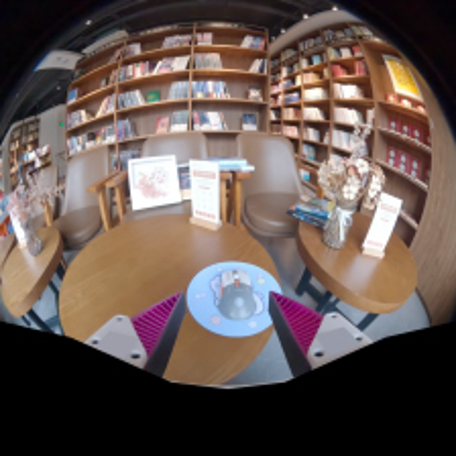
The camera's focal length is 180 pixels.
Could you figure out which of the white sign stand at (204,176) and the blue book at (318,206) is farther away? the blue book
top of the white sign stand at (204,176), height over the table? 20.3 cm
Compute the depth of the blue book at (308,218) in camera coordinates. 62.5 cm
